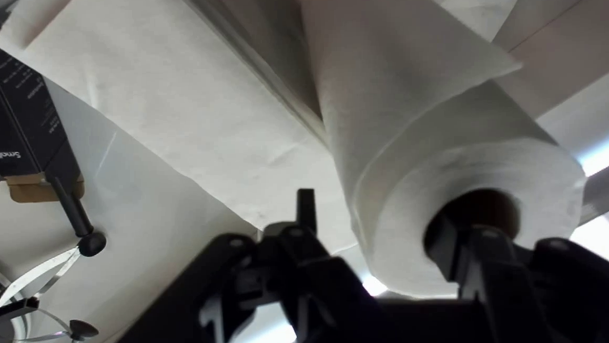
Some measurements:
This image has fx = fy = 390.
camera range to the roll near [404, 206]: 15 centimeters
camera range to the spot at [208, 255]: 11 centimeters
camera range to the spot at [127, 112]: 21 centimeters
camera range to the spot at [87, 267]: 56 centimeters
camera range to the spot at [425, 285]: 17 centimeters
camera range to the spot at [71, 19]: 17 centimeters
